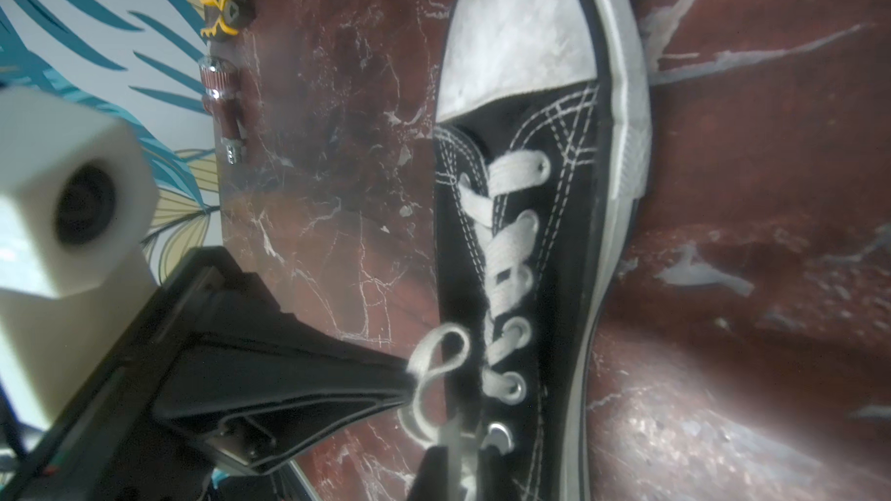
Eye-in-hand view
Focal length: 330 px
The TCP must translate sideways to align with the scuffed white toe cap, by 0.7 in right.
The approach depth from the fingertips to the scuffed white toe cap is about 2.2 in.
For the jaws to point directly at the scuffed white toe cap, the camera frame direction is up.
